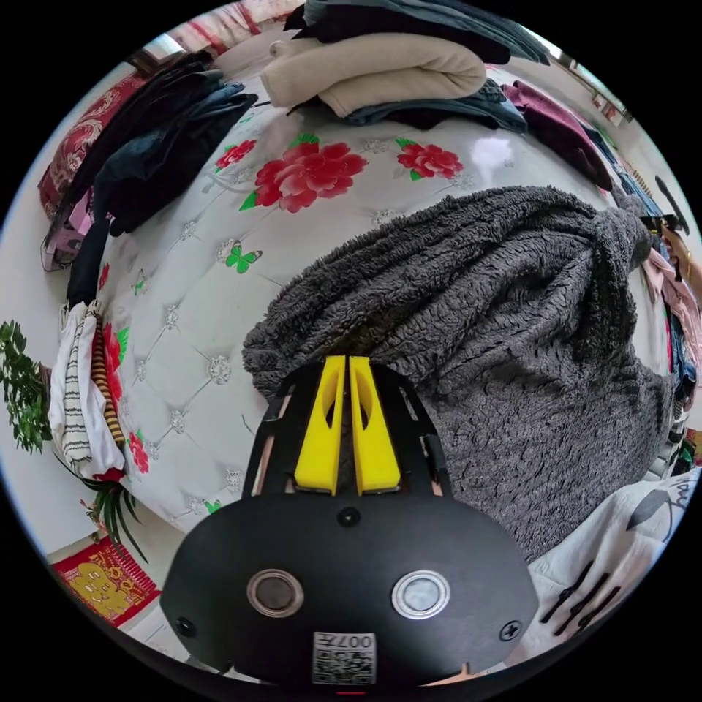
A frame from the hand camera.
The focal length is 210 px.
(1) Tell me how far it is between the spot at pixel x=232, y=383 and the bed seen at x=197, y=292.
1) 13.7 centimeters 2) 7.3 centimeters 3) 3.9 centimeters 4) 25.8 centimeters
Solution: 1
(2) Measure the spot at pixel x=209, y=323 to the spot at pixel x=219, y=437, straight line.
1) 14.4 centimeters 2) 31.7 centimeters
Solution: 1
(3) what depth is the spot at pixel x=243, y=286 at
1) 21.5 centimeters 2) 13.9 centimeters
Solution: 1
(4) Tell me if the bed seen at x=197, y=292 is nearer to the camera than 43 centimeters.
1) No 2) Yes
Solution: 2
